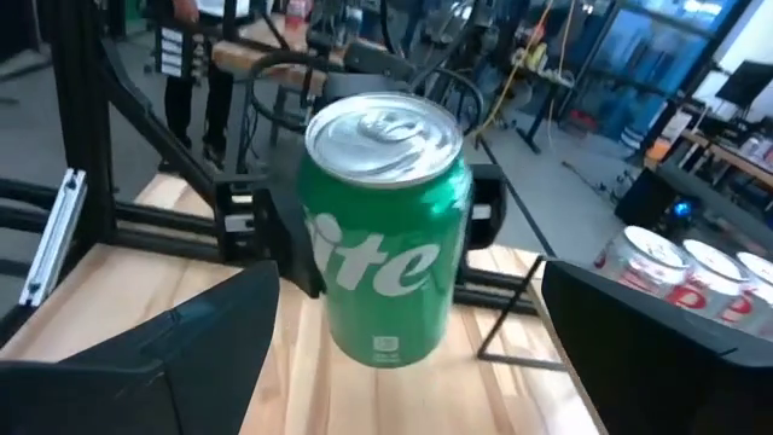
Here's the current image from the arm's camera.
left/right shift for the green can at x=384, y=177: 1 centimetre to the left
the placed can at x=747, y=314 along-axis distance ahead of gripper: 21 centimetres
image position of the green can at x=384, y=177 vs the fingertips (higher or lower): higher
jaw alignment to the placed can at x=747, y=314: 33 centimetres to the right / 16 centimetres down
